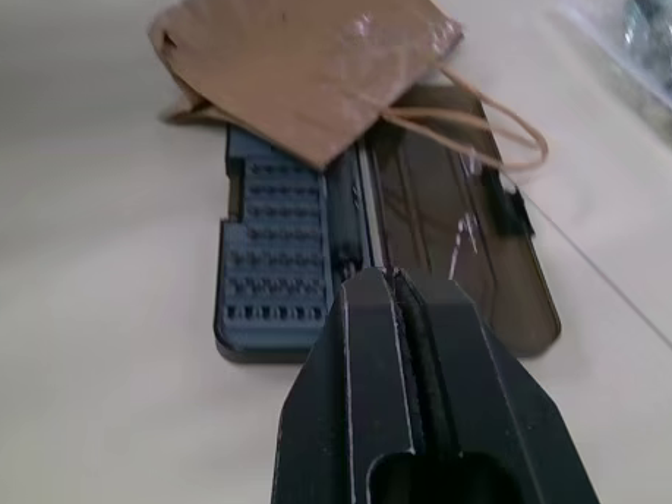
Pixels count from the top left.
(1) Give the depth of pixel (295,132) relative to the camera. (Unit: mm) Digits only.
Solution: 331
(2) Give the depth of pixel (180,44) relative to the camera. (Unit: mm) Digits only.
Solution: 342
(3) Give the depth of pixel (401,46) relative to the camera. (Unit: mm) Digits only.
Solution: 402
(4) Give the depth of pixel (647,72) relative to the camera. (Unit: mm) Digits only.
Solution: 405
